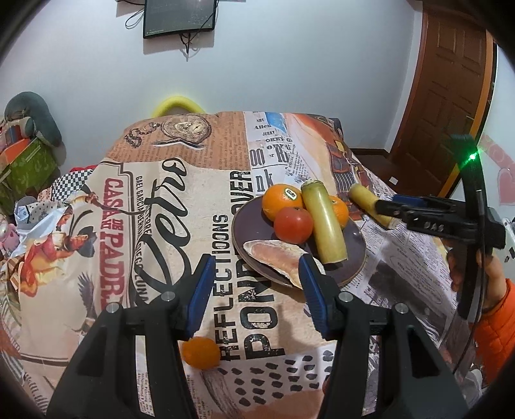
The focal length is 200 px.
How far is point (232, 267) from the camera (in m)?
0.23
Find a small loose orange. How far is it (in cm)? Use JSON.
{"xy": [200, 353], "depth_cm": 13.5}
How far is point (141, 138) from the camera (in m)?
0.37
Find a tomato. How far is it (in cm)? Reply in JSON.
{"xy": [294, 224], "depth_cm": 23.0}
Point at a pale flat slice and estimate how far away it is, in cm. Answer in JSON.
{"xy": [277, 258], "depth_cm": 22.1}
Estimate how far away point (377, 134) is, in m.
1.73
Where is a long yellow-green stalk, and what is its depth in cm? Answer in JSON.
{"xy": [324, 226], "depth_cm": 23.5}
